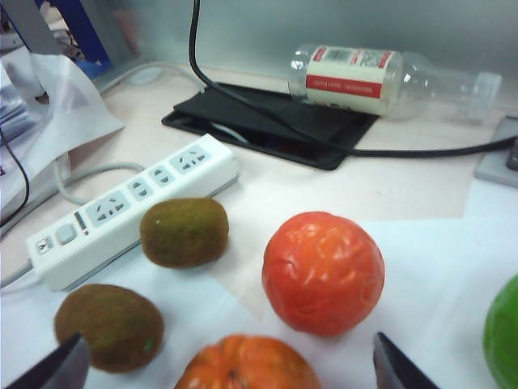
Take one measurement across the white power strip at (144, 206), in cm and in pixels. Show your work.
Physical span: about 19.2 cm
Edges: (35, 271), (232, 154)
Span in the image = sqrt((232 - 35)^2 + (271 - 154)^2) = 229 px
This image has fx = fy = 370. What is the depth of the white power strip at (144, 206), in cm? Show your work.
Distance from the camera = focal length * physical span / span in the image = 370 * 19.2 / 229 = 31.0 cm
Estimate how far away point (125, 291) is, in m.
0.249
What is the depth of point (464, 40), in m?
0.345
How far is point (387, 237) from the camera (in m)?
0.286
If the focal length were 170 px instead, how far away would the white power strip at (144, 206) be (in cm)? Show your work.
Distance from the camera = focal length * physical span / span in the image = 170 * 19.2 / 229 = 14.3 cm
